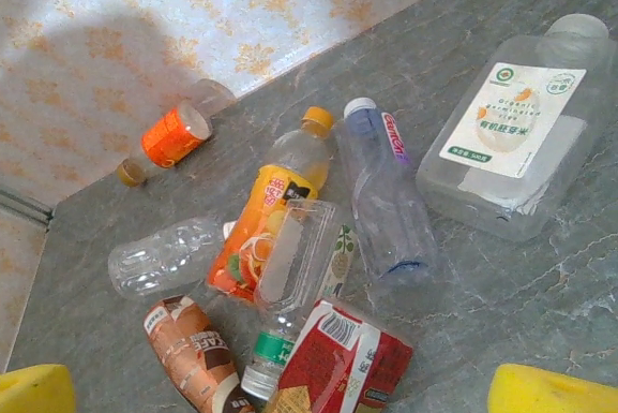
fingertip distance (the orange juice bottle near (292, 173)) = 30.4cm
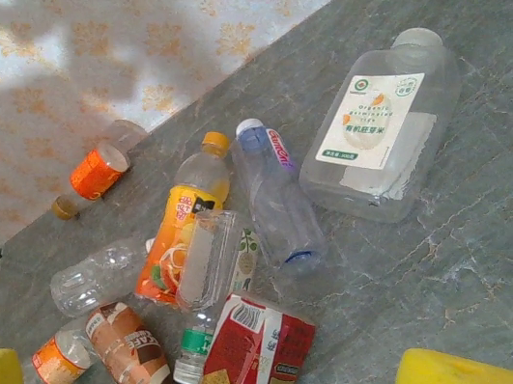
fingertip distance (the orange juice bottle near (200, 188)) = 32.0cm
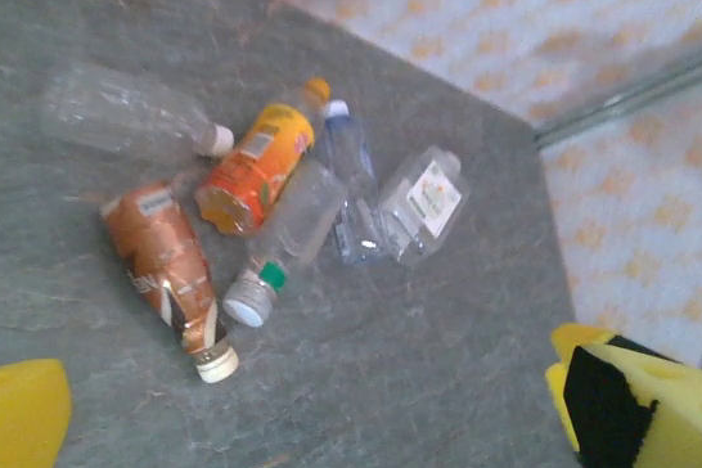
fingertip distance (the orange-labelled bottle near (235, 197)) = 33.6cm
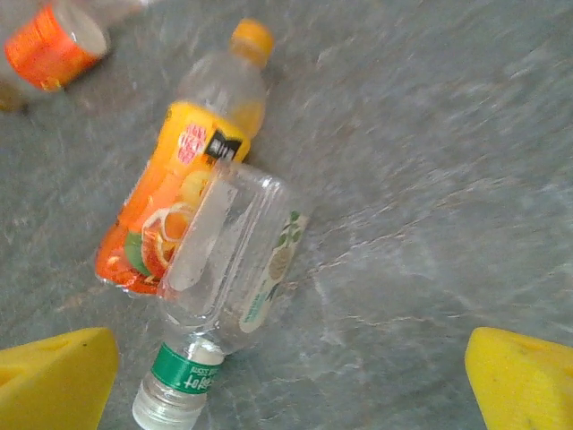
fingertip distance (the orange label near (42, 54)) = 39.7cm
